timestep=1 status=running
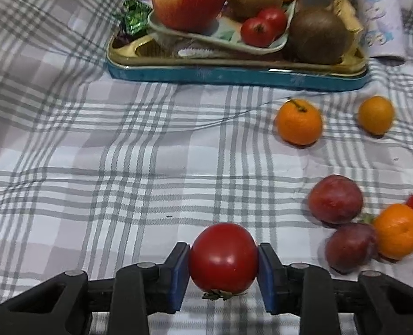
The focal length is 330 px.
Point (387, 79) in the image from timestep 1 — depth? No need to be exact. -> around 0.36 m
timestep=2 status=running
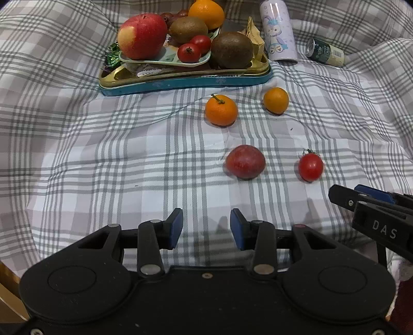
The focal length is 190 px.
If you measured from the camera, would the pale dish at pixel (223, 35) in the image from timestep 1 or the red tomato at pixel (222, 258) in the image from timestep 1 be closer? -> the red tomato
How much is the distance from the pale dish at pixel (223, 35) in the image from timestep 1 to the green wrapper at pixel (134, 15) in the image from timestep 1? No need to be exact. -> around 0.13 m
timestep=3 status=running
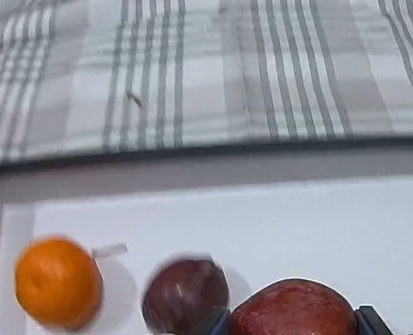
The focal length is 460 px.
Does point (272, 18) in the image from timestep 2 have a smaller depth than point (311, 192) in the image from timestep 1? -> no
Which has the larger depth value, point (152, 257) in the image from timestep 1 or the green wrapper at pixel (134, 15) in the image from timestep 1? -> the green wrapper at pixel (134, 15) in the image from timestep 1
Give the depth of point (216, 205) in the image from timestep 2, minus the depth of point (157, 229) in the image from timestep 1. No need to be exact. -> -0.03 m
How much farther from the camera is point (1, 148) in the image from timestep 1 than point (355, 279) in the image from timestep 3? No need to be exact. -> 0.08 m
